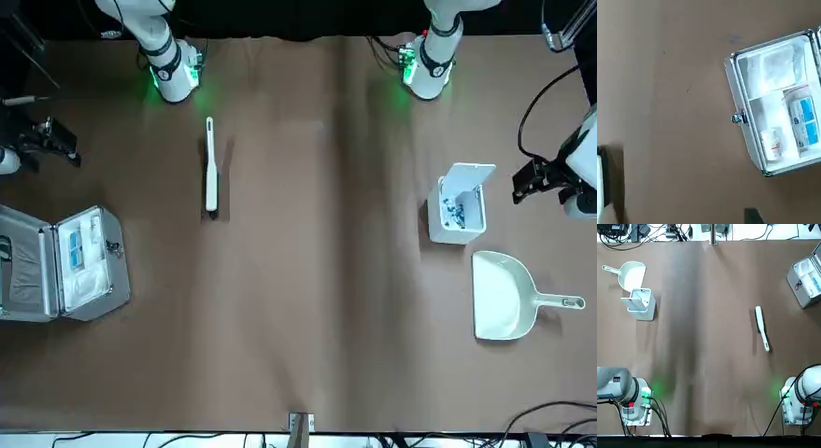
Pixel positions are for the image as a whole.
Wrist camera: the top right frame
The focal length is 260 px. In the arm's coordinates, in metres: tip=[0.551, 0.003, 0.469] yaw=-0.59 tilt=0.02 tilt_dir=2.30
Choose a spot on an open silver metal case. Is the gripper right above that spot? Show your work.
Open silver metal case: at (799, 119)
Going straight down, the gripper lands at: (686, 121)
Offset right in the picture ≈ 0.224 m
Offset up in the picture ≈ 0.015 m
Picture right, in the arm's axes = (cos(yaw), sin(yaw)) = (cos(-0.59), sin(-0.59)) = (0.831, -0.556)
Picture up, in the arm's axes = (-sin(yaw), cos(yaw)) = (0.556, 0.831)
Move = offset right · picture right + offset up · picture up = 0.224 · (0.831, -0.556) + 0.015 · (0.556, 0.831) = (0.194, -0.112) m
Goal = tip + move = (0.551, 0.003) + (0.194, -0.112) = (0.745, -0.109) m
Distance to move = √(0.194² + (-0.112)²) = 0.224 m
Lined up (within 0.02 m)? 0.224 ≥ 0.02, so no
